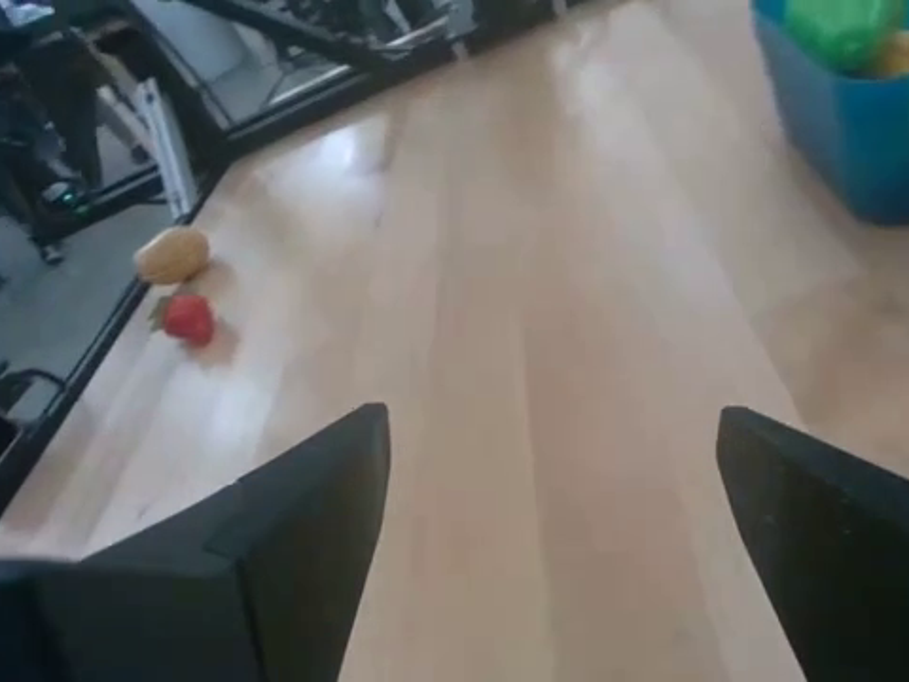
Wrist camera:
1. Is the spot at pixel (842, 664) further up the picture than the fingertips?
No.
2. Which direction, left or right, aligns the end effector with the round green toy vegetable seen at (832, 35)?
Right, judging by the image.
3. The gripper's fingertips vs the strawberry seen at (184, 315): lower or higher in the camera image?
The gripper's fingertips are lower in the camera image.
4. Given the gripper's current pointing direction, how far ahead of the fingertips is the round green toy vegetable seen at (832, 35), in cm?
About 19.2 cm.
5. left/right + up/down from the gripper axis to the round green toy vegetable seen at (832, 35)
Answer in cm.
Move the gripper 12.9 cm right and 8.6 cm up.
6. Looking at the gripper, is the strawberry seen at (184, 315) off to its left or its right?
Going by the photo, left.
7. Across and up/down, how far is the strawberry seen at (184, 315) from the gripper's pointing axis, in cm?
The in-plane displacement from the gripper axis to the strawberry seen at (184, 315) amounts to 22.1 cm left and 7.1 cm down.
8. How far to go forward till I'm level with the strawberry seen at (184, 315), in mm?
Approx. 286 mm.
